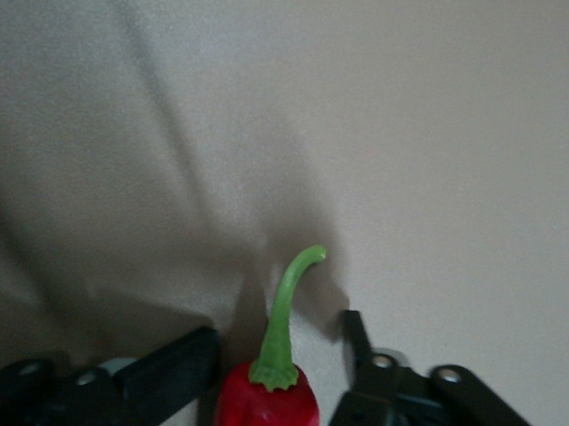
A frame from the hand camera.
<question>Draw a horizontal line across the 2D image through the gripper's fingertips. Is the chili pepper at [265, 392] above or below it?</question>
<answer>The chili pepper at [265, 392] appears below the gripper's fingertips in the 2D image.</answer>
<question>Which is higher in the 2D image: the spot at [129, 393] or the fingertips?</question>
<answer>The fingertips are higher in the 2D image.</answer>
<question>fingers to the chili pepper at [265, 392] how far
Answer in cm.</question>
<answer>Close to 4.3 cm.</answer>
